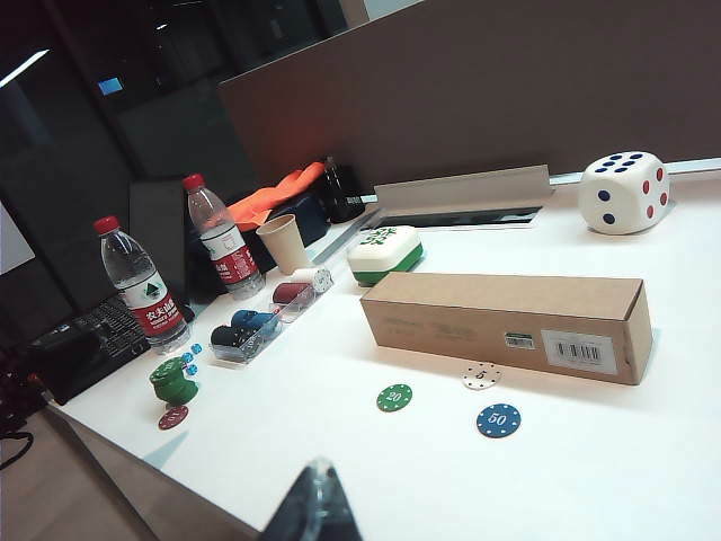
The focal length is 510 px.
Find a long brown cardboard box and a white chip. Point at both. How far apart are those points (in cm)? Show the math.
Long brown cardboard box: at (506, 321), depth ≈ 48.2 cm
White chip: at (483, 374), depth ≈ 50.8 cm
Gap in the image plane ≈ 5.7 cm
Depth gap = 50.8 − 48.2 = 2.6 cm
Total distance = √(gap in the image plane² + depth gap²) = √(5.7² + 2.6²) = 6.3 cm
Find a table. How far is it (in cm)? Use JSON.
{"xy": [631, 475], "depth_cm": 36.4}
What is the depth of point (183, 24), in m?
3.133
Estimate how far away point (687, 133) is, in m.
0.698
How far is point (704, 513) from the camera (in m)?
0.323
